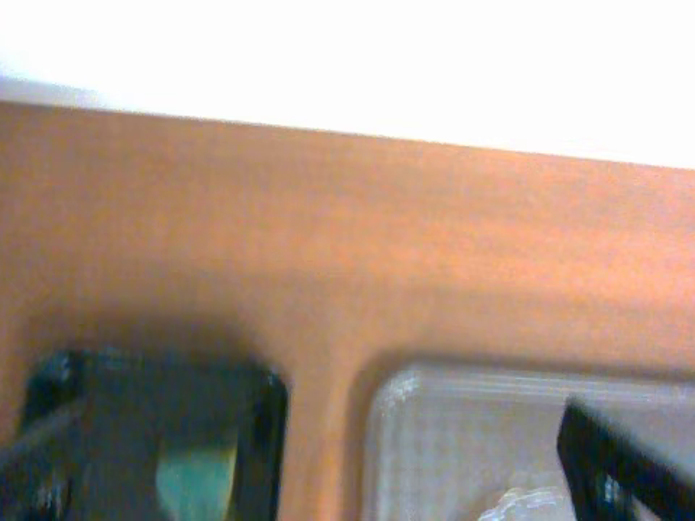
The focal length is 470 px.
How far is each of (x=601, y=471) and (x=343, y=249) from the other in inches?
12.84

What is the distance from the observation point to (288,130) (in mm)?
422

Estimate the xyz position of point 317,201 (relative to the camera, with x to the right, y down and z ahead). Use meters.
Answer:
(-0.026, -0.051, 0.409)

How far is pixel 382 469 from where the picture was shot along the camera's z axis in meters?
0.36

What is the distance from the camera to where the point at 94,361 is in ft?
1.17

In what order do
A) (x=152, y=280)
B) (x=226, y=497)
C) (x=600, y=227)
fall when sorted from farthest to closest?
1. (x=600, y=227)
2. (x=152, y=280)
3. (x=226, y=497)

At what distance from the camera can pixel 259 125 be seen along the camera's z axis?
1.383 feet

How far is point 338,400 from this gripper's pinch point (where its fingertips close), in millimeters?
287

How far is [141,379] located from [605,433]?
353 mm

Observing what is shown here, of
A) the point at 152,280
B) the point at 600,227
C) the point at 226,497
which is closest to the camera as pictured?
the point at 226,497

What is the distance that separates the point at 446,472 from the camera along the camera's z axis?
0.36m

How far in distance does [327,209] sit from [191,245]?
0.12 meters

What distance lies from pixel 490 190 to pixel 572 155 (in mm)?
90

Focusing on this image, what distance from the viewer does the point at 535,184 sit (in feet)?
1.42

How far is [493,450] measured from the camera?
372mm

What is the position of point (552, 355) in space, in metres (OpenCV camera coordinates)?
(0.170, 0.079, 0.395)

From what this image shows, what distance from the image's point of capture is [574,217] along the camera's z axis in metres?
0.43

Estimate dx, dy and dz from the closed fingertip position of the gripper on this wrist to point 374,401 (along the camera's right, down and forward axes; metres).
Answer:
(0.025, 0.078, 0.278)

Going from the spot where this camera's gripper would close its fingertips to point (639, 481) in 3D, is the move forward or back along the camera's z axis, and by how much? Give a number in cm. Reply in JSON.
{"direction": "back", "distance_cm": 2.3}

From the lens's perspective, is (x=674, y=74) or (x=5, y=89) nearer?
(x=674, y=74)

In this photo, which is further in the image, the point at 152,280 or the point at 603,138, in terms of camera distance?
the point at 603,138

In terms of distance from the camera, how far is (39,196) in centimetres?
38.8

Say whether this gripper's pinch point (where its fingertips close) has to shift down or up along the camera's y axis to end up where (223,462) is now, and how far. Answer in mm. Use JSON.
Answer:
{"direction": "down", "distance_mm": 119}

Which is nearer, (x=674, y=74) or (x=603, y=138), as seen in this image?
(x=674, y=74)

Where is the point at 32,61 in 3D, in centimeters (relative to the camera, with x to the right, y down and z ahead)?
(-27.8, -17.6, 40.2)

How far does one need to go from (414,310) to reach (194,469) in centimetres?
21.2

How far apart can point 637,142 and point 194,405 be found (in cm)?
46.2
